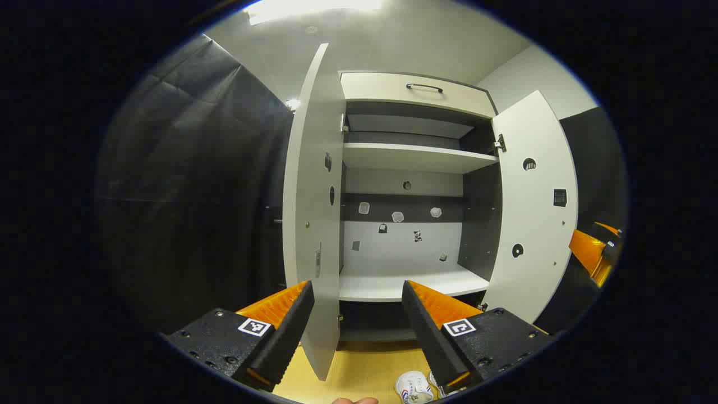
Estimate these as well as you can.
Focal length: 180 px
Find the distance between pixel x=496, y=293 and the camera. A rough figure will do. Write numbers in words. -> fourteen inches
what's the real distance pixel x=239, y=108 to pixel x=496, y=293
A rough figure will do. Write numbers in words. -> forty-seven inches
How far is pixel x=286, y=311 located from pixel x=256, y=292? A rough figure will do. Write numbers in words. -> thirty-seven inches
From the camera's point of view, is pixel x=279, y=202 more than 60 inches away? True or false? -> false
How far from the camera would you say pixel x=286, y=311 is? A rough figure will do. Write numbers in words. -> four inches
